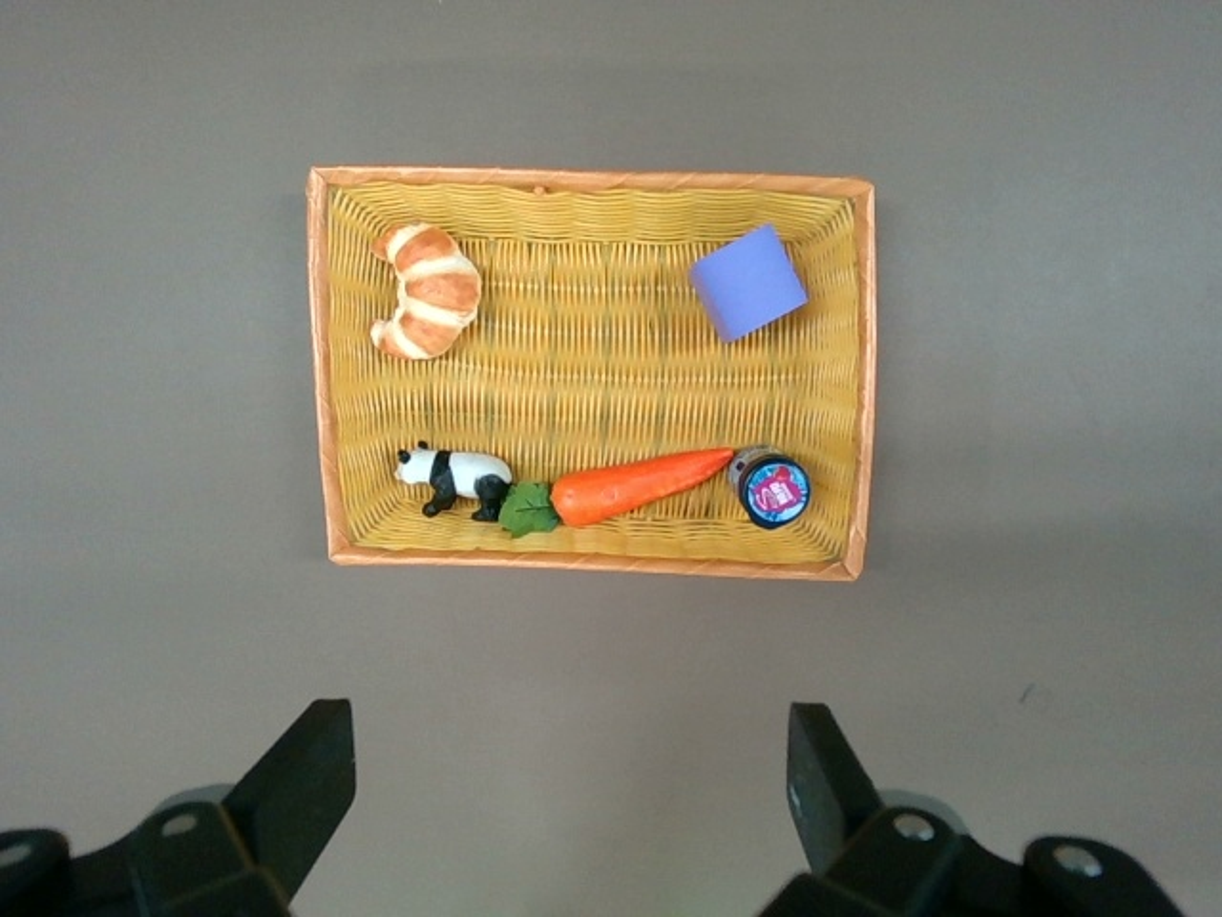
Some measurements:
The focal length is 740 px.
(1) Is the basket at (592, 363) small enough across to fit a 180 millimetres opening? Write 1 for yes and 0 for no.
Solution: 0
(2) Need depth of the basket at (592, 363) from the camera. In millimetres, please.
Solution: 582 millimetres
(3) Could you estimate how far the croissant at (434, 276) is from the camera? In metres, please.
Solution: 0.53 metres
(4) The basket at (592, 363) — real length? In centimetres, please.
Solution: 40 centimetres
